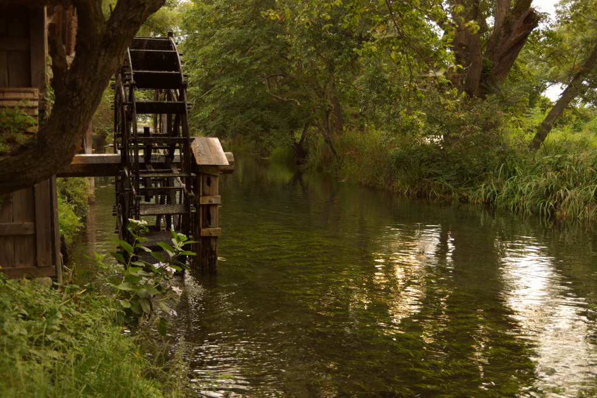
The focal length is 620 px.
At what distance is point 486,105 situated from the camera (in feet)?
61.6

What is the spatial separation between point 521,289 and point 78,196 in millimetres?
9132

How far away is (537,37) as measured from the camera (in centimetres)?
2317

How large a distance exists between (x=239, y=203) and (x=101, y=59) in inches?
555

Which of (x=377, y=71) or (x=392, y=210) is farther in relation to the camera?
(x=377, y=71)

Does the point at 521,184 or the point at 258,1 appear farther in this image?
the point at 258,1

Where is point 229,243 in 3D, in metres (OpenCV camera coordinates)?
(-1.33, 0.85, 11.96)

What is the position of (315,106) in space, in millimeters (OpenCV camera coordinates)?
(759, -4234, 28359)

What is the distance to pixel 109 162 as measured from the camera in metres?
9.46

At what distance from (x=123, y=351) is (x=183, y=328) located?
2.75m

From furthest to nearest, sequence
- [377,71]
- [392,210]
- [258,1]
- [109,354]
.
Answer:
[258,1]
[377,71]
[392,210]
[109,354]

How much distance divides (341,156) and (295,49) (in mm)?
5636

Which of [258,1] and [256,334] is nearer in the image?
[256,334]

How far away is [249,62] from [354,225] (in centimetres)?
1409

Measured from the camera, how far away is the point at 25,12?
21.0 ft

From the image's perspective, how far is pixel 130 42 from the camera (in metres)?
4.22

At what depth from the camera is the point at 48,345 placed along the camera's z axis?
4.00 metres

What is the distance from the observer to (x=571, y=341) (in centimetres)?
671

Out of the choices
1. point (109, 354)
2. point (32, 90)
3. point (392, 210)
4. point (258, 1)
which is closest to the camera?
point (109, 354)

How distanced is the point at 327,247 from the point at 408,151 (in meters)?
9.69

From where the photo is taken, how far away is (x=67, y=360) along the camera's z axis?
147 inches

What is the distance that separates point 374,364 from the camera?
5996mm

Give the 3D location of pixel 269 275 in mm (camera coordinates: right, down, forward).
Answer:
(-437, 1166, 9406)
